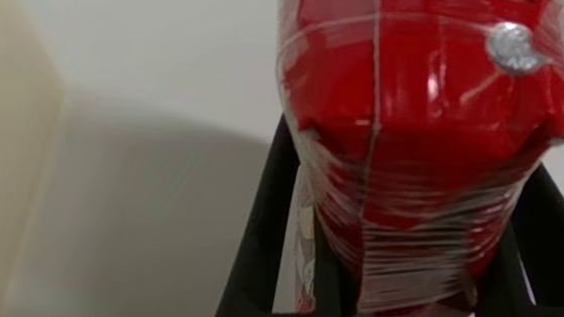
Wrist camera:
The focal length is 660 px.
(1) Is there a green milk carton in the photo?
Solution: No, there isn't one.
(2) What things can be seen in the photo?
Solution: A red object wrapped in clear plastic with a shiny silvery round spot on it, black gripper parts, a pale surface behind them, and part of a patterned item near the bottom.
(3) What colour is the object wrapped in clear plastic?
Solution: The plastic-wrapped object is red.
(4) camera to pixel 481,1 distance pls
Measure in m.
Solution: 0.061 meters.
